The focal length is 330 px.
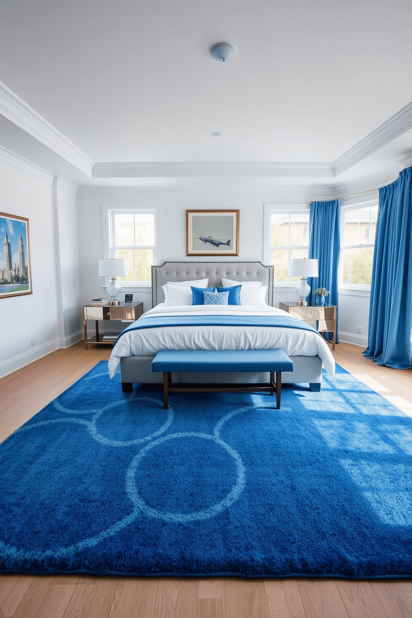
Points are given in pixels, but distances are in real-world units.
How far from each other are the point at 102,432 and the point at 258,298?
122 inches

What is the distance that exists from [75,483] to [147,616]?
88cm

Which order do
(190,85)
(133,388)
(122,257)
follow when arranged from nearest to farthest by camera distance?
1. (190,85)
2. (133,388)
3. (122,257)

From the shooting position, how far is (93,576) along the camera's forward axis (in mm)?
1360

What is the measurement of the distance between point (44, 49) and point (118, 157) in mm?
2331

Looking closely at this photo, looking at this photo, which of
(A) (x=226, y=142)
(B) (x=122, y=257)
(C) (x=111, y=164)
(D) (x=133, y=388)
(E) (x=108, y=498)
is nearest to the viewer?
(E) (x=108, y=498)

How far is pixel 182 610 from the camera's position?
1.23 meters

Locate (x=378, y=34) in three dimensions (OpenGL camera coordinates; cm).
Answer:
(112, 178, -215)

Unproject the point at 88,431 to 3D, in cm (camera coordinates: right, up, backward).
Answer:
(-88, -92, -249)

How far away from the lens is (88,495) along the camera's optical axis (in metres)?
1.80

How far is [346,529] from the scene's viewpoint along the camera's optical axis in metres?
1.55

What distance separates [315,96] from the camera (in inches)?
116

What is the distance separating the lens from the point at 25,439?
2.38 meters

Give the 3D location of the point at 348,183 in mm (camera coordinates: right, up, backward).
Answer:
(2261, 1992, -5269)

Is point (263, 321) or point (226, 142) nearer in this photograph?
point (263, 321)

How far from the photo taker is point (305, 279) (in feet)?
17.6

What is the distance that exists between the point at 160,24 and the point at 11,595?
9.96 ft

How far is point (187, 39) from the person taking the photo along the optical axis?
2.22 meters

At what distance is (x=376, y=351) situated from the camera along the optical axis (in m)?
4.51

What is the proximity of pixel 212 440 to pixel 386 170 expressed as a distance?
14.4ft

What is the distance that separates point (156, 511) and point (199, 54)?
116 inches

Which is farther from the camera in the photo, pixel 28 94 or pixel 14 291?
pixel 14 291

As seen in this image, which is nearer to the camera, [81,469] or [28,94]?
[81,469]
